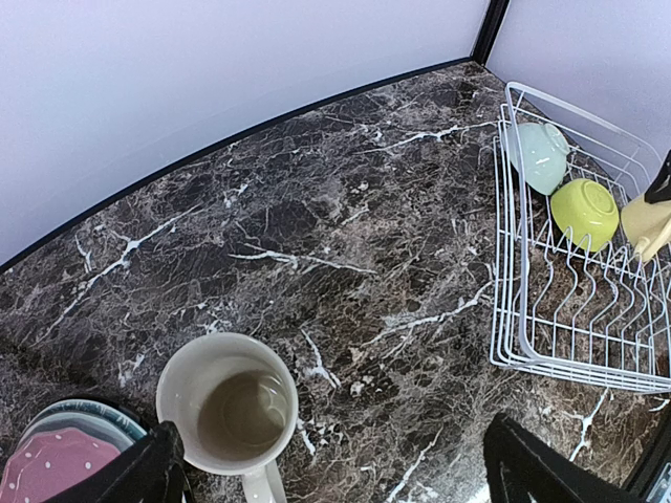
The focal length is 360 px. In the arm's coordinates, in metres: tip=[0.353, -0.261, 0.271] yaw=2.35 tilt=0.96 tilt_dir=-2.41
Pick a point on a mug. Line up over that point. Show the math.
Mug: at (224, 408)
Spot straight below the gripper: (316, 446)
Gap right in the picture ≈ -0.086 m
Gap up in the picture ≈ 0.033 m
Picture right, in the arm's axes = (cos(yaw), sin(yaw)) = (cos(2.35), sin(2.35)) = (-0.703, 0.711)
Picture up, in the arm's axes = (-sin(yaw), cos(yaw)) = (-0.711, -0.703)
Move = gap right × picture right + gap up × picture up = -0.086 × (-0.703, 0.711) + 0.033 × (-0.711, -0.703) = (0.037, -0.084) m
New position = tip + move = (0.353, -0.261) + (0.037, -0.084) = (0.390, -0.345) m
Length of the move = √(0.037² + (-0.084)²) = 0.092 m
Lined up before the move (within 0.02 m)? 0.092 ≥ 0.02, so no
